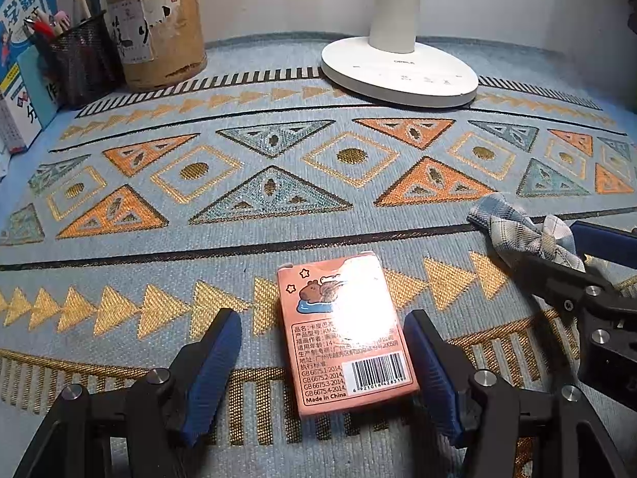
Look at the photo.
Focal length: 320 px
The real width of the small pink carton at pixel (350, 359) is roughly 39 mm.
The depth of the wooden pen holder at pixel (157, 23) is 217 mm.
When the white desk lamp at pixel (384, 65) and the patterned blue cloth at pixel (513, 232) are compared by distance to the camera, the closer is the patterned blue cloth.
